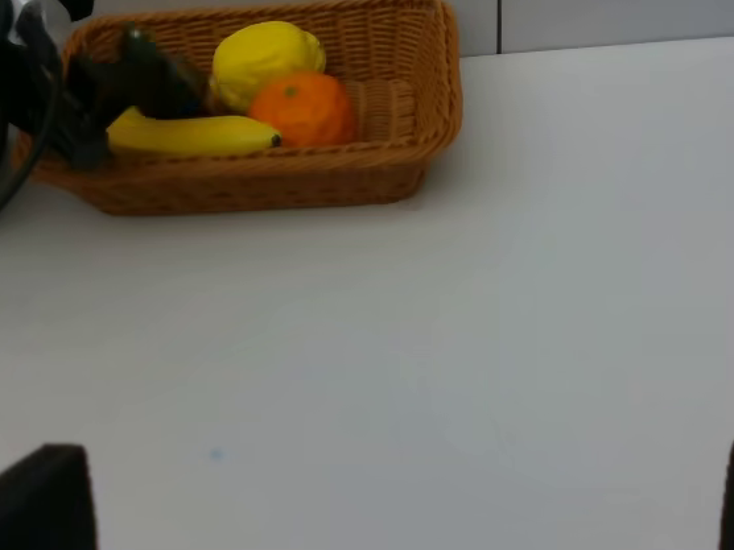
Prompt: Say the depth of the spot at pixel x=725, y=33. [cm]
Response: 64.6

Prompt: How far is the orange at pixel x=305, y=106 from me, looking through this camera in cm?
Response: 53.2

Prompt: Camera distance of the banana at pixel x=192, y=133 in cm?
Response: 53.8

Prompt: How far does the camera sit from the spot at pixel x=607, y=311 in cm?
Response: 47.3

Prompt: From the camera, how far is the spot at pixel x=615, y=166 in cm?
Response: 56.0

